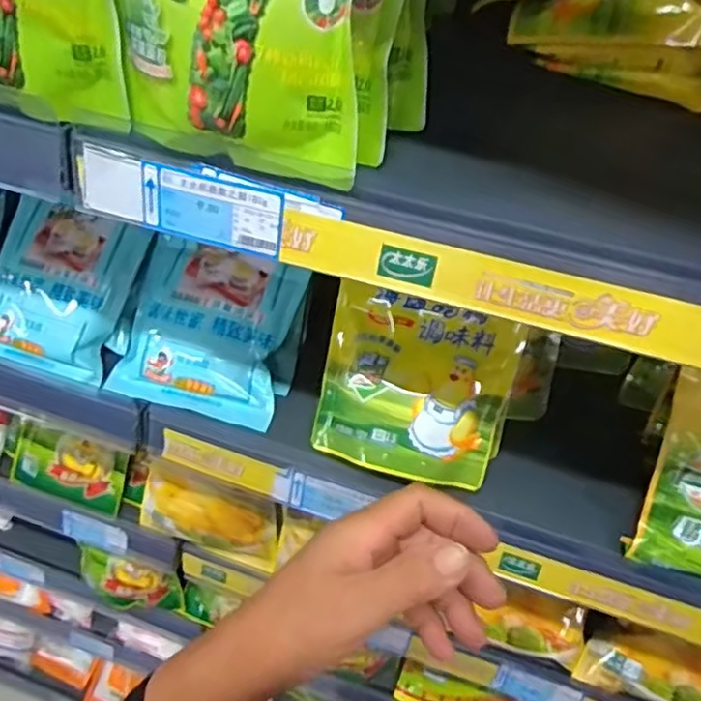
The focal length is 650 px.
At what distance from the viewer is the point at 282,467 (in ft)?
1.722

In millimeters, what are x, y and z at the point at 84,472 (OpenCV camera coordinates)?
(-296, 136, 726)

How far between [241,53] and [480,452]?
0.322m

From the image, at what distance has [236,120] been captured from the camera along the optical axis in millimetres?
332

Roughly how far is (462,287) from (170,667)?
24.7cm

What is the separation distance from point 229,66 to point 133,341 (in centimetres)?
31.9

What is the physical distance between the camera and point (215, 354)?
0.559 metres

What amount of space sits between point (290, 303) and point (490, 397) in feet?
0.631

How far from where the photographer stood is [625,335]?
12.96 inches

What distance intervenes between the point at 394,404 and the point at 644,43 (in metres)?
0.293

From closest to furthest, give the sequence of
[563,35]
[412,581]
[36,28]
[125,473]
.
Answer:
[412,581] → [36,28] → [563,35] → [125,473]

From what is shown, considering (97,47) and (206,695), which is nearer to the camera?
(206,695)

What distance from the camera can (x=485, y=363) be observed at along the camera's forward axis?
1.623 ft

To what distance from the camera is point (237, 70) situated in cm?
31.6

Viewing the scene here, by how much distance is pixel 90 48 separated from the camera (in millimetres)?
350

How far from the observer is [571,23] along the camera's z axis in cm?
43.2

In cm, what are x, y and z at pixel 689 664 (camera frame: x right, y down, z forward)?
(31.1, 28.8, 58.7)

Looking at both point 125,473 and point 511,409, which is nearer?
point 511,409

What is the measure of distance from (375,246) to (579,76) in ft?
0.757

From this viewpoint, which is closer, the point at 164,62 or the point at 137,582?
the point at 164,62

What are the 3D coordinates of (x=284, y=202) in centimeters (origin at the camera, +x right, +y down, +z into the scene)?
(-3.5, -7.9, 35.2)

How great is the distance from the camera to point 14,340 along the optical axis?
57.6cm

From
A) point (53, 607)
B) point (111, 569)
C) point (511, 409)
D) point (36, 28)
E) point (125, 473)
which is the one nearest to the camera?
point (36, 28)
